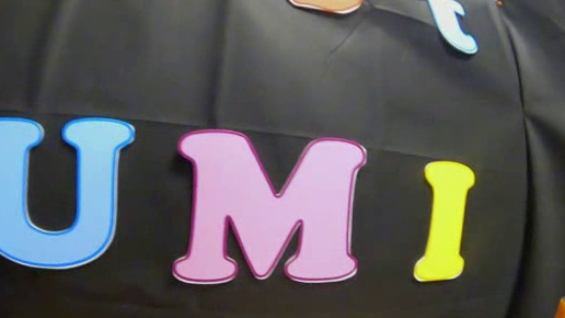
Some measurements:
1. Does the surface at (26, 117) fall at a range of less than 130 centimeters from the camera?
Yes.
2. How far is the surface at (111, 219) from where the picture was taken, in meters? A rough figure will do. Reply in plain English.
The distance from the camera to the surface at (111, 219) is 0.57 meters.
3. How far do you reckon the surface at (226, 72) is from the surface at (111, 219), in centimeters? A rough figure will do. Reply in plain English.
A string stretched from the surface at (226, 72) to the surface at (111, 219) would measure 38 centimeters.
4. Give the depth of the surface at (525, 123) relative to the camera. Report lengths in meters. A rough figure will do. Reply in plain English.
Looking through the camera, the surface at (525, 123) is about 0.93 meters away.
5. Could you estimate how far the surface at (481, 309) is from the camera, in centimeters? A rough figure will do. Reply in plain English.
The estimated depth of the surface at (481, 309) from the camera is 81 centimeters.
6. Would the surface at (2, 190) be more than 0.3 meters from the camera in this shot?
Yes.
